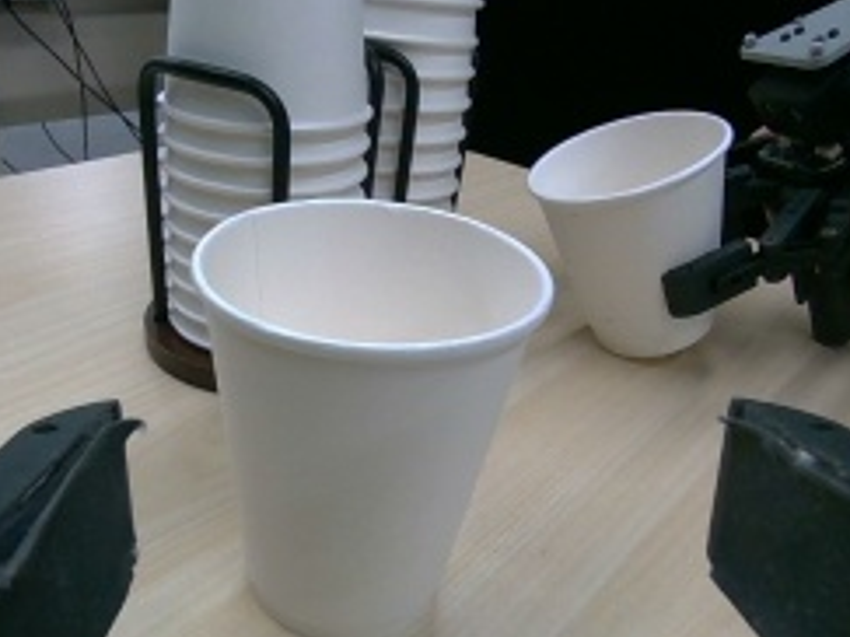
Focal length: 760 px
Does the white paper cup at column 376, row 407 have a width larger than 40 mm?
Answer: yep
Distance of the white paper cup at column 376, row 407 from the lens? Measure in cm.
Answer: The depth of the white paper cup at column 376, row 407 is 16.2 cm.
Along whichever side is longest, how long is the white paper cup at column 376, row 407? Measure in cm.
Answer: In the real world, the longest dimension of the white paper cup at column 376, row 407 is about 12.0 cm.
